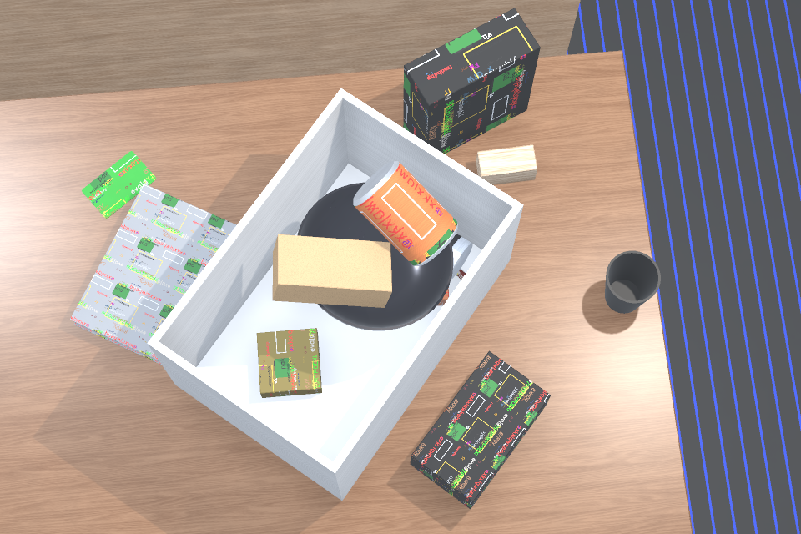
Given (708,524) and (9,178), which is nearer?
(9,178)

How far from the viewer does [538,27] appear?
246.3cm

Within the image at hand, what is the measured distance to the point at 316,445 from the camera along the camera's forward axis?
184.5cm

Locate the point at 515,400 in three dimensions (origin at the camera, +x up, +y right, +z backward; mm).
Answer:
(-163, 140, -1795)

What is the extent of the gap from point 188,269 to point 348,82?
1.121 feet

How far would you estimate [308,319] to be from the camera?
74.49 inches

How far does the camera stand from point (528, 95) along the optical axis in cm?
192.9

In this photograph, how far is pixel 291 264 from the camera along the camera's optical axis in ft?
5.575

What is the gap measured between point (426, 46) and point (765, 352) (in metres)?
0.902

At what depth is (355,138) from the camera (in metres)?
1.846

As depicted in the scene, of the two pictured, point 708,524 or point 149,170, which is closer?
point 149,170

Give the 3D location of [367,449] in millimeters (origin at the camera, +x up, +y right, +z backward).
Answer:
(-217, -39, -1749)

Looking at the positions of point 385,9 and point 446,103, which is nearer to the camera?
point 446,103

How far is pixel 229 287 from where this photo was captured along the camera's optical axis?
5.884 ft

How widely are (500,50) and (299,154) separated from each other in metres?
0.282

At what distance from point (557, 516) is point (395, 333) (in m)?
0.308

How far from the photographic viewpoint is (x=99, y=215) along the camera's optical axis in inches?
76.20
